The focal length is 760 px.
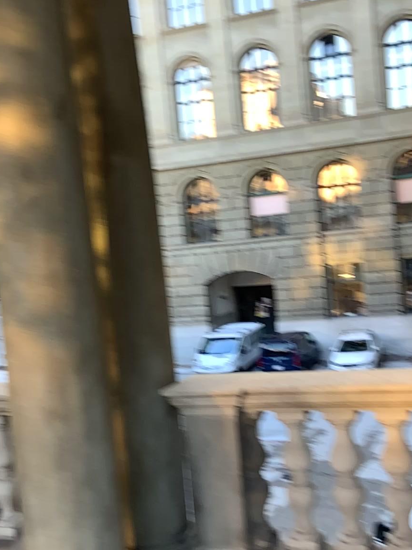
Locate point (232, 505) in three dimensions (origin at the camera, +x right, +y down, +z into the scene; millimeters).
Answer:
(120, 1067, 3497)

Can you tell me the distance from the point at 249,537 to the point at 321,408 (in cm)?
74

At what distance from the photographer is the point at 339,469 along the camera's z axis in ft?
11.1

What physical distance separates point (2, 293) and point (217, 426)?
114 centimetres

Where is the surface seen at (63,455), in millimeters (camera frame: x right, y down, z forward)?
(-557, 706, 2975)

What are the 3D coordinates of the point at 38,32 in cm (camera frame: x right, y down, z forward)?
(-65, -94, 296)

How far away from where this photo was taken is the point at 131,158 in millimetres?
3583

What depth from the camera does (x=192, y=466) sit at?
3568 mm

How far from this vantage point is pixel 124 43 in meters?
3.64

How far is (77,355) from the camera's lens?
3.00 m

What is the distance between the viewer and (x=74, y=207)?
302cm

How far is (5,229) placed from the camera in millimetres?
2958

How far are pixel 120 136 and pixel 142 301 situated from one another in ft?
2.56

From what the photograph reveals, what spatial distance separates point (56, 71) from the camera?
118 inches

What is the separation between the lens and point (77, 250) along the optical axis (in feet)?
9.93
